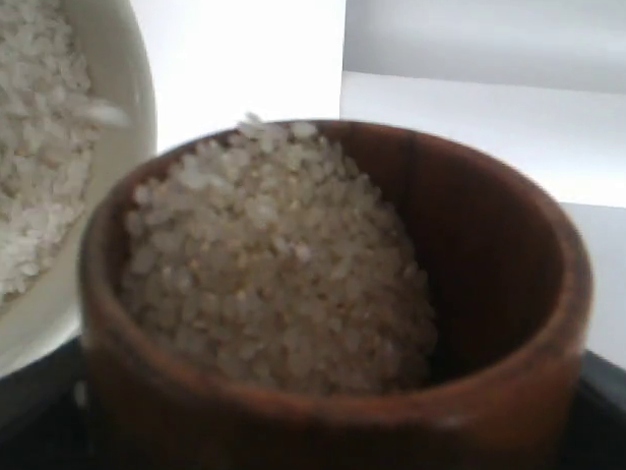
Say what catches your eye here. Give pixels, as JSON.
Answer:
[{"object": "wooden cup", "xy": [335, 410]}]

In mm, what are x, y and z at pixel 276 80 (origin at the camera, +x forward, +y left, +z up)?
(286, 21, 89)

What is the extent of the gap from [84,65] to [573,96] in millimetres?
274

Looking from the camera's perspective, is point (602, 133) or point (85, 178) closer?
point (85, 178)

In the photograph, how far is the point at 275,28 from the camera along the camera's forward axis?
27.9cm

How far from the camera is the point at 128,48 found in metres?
0.136

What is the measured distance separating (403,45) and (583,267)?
12.52 inches

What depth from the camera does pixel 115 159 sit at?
143 mm

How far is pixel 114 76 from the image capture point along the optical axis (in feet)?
0.452

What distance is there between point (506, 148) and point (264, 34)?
6.50 inches

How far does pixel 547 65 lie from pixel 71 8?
0.938 feet

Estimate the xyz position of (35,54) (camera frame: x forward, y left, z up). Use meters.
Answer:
(0.121, 0.067, 0.044)

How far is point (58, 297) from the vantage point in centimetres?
13.1

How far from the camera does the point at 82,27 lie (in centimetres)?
13.1

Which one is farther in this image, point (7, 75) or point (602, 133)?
point (602, 133)

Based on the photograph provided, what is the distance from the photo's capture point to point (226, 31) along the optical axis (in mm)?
242

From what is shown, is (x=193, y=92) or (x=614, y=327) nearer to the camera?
(x=193, y=92)

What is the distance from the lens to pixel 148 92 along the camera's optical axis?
14.1 cm
